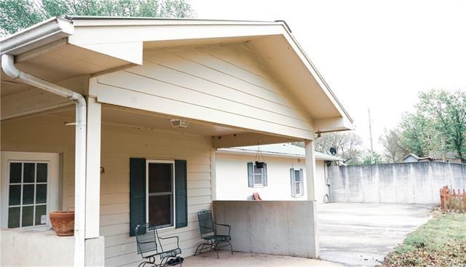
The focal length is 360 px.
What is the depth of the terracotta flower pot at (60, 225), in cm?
302.5
